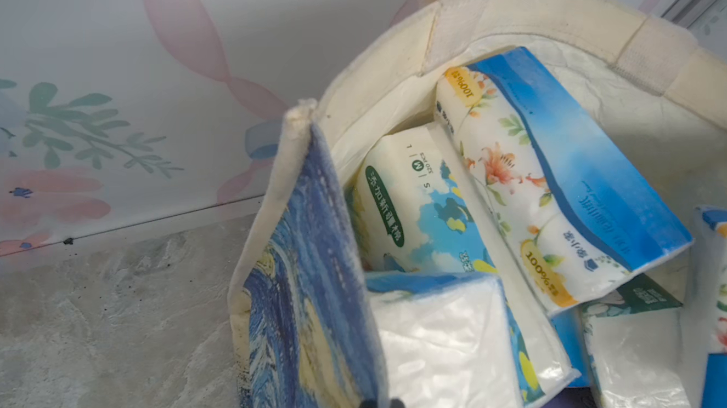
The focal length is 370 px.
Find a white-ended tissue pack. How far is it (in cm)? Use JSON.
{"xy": [585, 223], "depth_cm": 17.1}
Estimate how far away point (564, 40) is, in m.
0.230
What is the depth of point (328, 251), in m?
0.111
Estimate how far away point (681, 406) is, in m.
0.194
